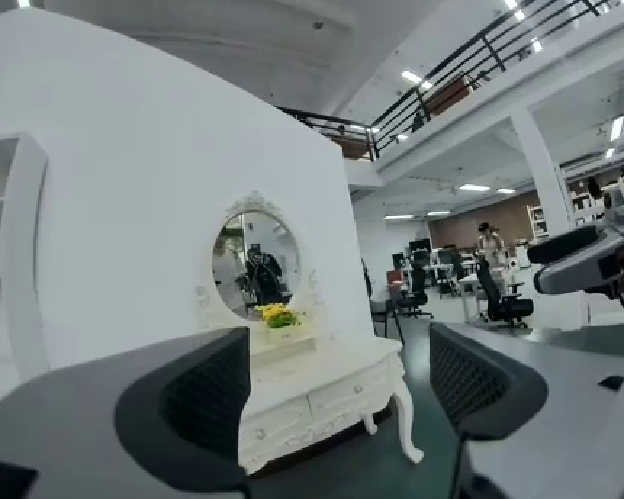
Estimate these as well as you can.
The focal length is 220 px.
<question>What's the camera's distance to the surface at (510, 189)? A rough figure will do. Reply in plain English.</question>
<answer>It's 444 cm away.</answer>
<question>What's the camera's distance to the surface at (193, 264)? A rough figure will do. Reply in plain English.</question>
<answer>It's 102 cm away.</answer>
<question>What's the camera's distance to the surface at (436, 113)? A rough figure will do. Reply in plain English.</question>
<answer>It's 259 cm away.</answer>
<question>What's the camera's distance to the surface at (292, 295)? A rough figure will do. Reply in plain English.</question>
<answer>It's 123 cm away.</answer>
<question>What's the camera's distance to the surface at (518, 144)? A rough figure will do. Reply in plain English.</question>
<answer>It's 235 cm away.</answer>
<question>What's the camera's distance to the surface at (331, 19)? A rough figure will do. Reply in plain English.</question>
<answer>It's 288 cm away.</answer>
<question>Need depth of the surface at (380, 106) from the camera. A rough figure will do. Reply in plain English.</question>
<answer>About 472 cm from the camera.</answer>
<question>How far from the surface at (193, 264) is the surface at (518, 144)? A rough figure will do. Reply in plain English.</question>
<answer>Somewhere around 451 cm.</answer>
